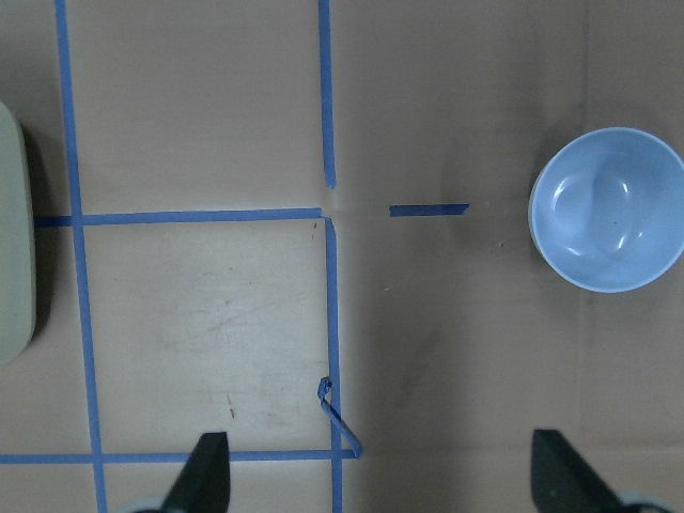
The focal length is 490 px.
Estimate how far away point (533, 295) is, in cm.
47.2
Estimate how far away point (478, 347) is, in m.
0.477
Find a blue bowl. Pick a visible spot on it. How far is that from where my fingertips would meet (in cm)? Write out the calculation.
Where the fingertips would meet: at (383, 435), depth ≈ 16.0 cm
Blue bowl: at (606, 202), depth ≈ 45.1 cm
Forward = object depth − fingertip depth = 45.1 − 16.0 = 29.1 cm
Right of the fingertips ≈ 22.6 cm
Down from the fingertips ≈ -10.7 cm
Distance = √(forward² + right² + down²) = √(29.1² + 22.6² + (-10.7)²) = 38.4 cm
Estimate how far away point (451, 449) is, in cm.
48.9
